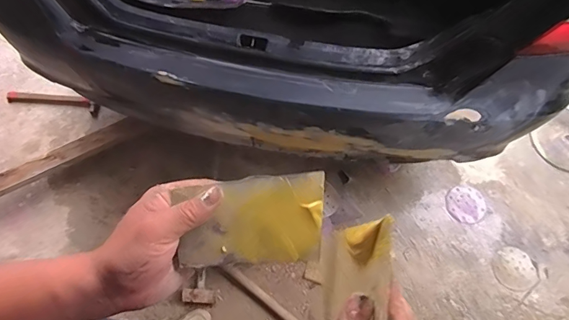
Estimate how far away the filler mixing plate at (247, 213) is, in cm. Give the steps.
Edges: (170, 200), (324, 188)
Real size: about 13.7 cm
Size in the image = sqrt((324 - 170)^2 + (200 - 188)^2) = 154 px
Focal length: about 410 px
Distance = focal length * real size / size in the image = 410 * 13.7 / 154 = 36.5 cm
